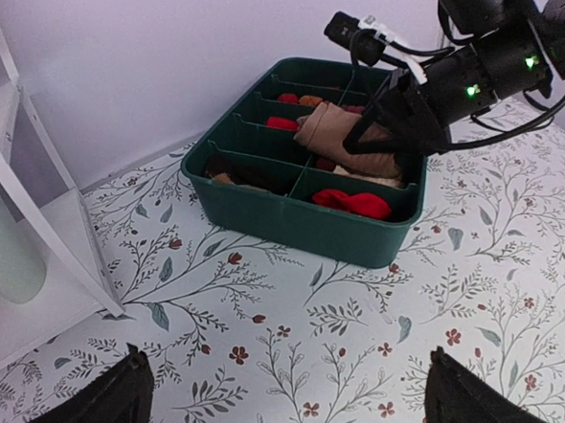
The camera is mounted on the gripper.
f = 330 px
- Compute the depth of the point at (410, 76) in camera coordinates. In centimeters, please. A rough figure will do.
- 25 centimetres
- Is the point at (195, 229) or the point at (307, 231) the nearer one?
- The point at (307, 231)
- what is distance of the point at (377, 308) to the camera
In centimeters, please. A rough figure will do.
- 29 centimetres
- Need depth of the point at (326, 324) from the camera. In centimeters, please. A rough figure will do.
- 28 centimetres
- How far is the point at (272, 222) from me, looking through this camera, in centimeters? A rough figure will do.
- 31 centimetres
- Estimate how far from the lens the point at (507, 162) is. In centimeters, please. A rough figure will do.
- 42 centimetres
